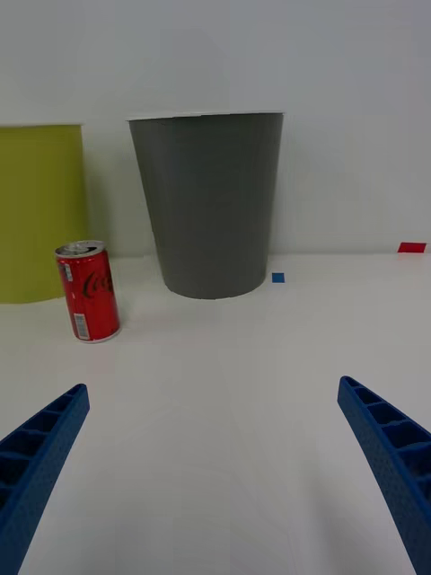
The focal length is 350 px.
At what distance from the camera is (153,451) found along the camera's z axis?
25.8 centimetres

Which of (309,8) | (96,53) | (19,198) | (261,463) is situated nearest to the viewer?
(261,463)

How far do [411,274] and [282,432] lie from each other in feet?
1.25

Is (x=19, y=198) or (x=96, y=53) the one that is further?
(x=96, y=53)

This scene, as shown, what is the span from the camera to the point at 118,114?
1.815 ft

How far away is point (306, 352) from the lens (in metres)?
0.36

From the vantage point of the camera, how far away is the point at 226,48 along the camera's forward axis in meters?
0.51

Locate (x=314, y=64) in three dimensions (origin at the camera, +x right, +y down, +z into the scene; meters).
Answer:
(0.145, -0.324, 0.504)

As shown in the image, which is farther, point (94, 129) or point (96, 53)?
point (94, 129)

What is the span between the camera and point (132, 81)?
0.53 m

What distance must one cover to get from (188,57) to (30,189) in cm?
29.9

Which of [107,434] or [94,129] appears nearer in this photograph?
[107,434]

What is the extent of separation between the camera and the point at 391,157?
0.55 m

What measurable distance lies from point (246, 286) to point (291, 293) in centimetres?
6.3

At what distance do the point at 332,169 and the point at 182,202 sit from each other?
28.5 centimetres

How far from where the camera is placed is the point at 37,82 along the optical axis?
0.54m

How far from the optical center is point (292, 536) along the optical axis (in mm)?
199

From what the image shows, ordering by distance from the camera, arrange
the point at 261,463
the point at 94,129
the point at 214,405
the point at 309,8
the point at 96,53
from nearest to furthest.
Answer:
the point at 261,463 → the point at 214,405 → the point at 309,8 → the point at 96,53 → the point at 94,129

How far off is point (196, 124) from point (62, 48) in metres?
0.31

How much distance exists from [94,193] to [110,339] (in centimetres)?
32.1

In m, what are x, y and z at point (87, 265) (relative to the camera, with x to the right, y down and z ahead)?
(-0.127, -0.023, 0.352)

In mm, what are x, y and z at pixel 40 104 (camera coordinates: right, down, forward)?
(-274, -291, 551)

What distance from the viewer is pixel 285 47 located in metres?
0.50
